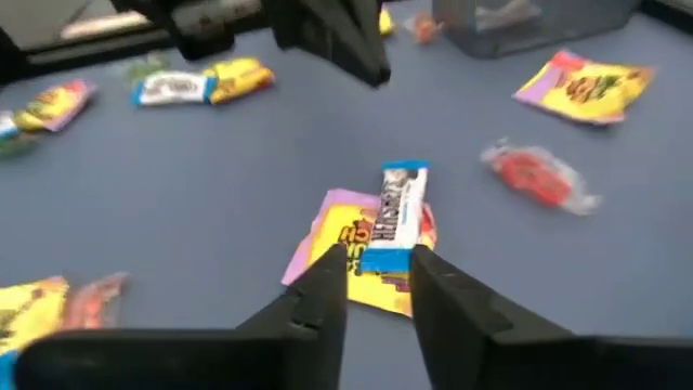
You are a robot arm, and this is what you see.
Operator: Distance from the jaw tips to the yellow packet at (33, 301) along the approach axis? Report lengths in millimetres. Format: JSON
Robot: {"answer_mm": 76}
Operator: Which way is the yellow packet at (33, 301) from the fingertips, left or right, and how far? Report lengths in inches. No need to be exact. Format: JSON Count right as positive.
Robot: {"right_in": -8}
